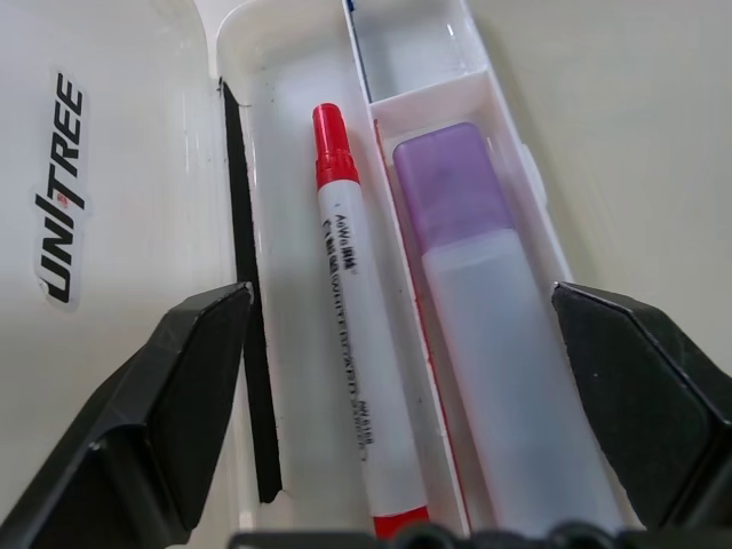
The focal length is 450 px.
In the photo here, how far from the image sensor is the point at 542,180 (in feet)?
0.456

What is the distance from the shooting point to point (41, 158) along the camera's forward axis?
0.310 feet

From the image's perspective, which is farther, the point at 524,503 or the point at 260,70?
the point at 260,70

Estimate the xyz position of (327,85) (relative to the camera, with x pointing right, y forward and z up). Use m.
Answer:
(-0.013, 0.166, 0.071)

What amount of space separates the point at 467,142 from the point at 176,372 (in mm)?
101

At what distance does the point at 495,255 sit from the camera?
12.1cm

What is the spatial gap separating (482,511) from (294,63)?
0.163m

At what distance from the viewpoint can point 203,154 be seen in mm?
153

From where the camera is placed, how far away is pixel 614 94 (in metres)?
0.142

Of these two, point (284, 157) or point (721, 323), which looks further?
point (284, 157)

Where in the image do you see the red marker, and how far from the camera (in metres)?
(353, 333), 0.125 metres

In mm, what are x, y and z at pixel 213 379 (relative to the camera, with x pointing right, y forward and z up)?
(-27, 80, -18)

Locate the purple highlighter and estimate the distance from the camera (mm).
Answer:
(493, 310), 118 mm

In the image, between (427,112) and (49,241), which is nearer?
(49,241)

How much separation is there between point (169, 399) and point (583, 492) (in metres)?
0.092

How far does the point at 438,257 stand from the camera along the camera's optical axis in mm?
124

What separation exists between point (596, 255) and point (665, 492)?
75 millimetres

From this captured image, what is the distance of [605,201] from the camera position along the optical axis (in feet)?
0.435

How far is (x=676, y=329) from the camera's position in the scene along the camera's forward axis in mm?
74

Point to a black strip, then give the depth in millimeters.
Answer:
(264, 429), 129 millimeters
